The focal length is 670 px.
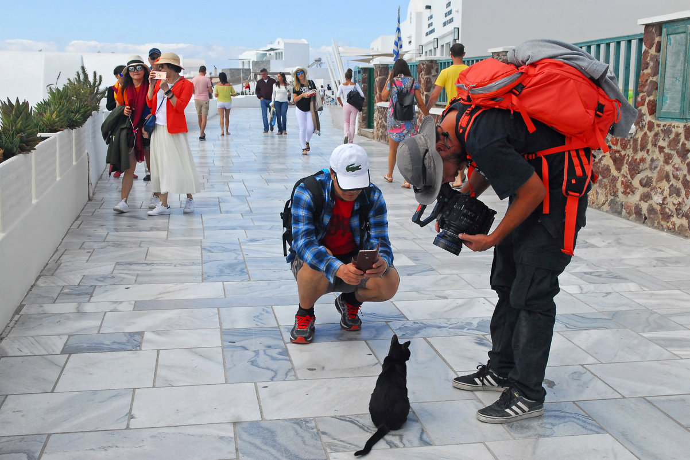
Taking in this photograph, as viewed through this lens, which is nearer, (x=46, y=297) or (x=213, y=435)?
(x=213, y=435)

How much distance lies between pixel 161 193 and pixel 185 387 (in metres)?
4.51

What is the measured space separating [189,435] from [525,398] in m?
1.51

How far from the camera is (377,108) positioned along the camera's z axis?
17.1 meters

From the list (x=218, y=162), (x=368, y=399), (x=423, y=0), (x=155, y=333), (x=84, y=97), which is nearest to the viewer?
(x=368, y=399)

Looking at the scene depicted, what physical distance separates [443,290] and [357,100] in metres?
7.98

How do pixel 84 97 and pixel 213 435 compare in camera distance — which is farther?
pixel 84 97

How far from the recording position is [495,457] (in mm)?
2789

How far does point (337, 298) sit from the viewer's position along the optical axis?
14.1 feet

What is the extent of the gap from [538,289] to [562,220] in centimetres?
32

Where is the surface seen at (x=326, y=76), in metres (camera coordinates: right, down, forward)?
(-2.01, -17.00, 74.75)

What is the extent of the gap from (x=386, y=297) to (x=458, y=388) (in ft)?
2.41

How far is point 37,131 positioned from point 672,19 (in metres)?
6.09

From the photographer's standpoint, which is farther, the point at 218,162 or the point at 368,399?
the point at 218,162

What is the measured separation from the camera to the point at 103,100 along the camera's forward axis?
14016mm

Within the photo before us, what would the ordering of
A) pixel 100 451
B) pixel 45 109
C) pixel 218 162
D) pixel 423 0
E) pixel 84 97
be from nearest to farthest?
pixel 100 451 < pixel 45 109 < pixel 84 97 < pixel 218 162 < pixel 423 0

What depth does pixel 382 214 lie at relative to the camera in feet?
12.6

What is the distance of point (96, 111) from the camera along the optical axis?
1016 centimetres

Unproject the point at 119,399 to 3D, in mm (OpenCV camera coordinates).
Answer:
(-1086, 817, 3238)

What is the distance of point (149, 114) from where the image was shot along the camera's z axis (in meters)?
7.44

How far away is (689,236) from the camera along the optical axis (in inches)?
251

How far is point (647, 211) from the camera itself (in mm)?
7008

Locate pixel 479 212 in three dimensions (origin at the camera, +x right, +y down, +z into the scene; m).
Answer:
(0.59, -0.08, 2.95)
